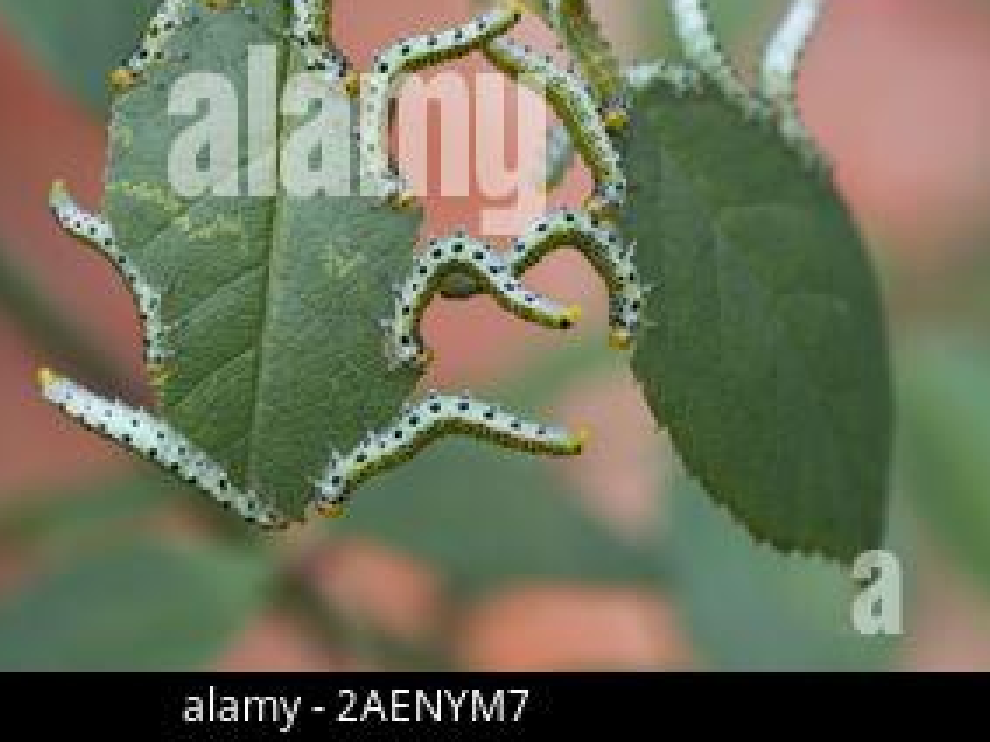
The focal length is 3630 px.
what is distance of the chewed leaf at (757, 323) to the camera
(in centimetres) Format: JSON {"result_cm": 26.8}
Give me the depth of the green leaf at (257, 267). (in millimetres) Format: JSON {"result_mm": 241}
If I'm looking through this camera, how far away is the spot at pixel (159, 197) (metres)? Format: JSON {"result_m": 0.240}
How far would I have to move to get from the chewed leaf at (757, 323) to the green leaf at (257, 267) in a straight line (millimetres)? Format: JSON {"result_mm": 46}
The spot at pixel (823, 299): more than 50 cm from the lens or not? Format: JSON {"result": false}
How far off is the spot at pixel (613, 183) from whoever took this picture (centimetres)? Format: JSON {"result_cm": 25.8}
